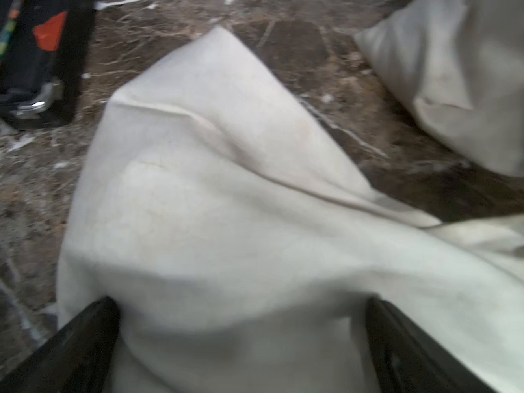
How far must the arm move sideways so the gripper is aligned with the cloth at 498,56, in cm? Right by 13.0 centimeters.
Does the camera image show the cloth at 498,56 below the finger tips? No.
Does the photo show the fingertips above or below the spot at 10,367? Above.
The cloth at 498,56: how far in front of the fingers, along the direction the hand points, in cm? Around 7.8 centimeters.
